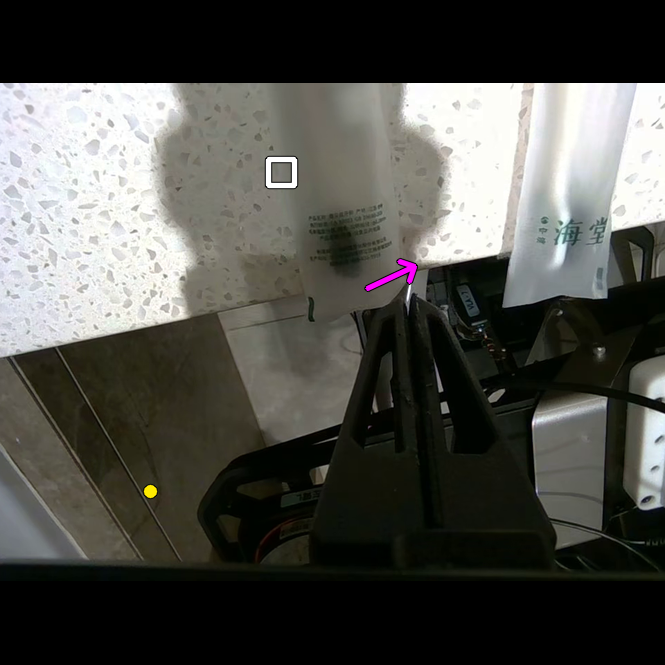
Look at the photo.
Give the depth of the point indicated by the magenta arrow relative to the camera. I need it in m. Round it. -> approximately 0.16m
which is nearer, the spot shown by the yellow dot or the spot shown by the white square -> the spot shown by the white square
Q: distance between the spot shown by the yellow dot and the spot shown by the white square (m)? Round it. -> approximately 0.66m
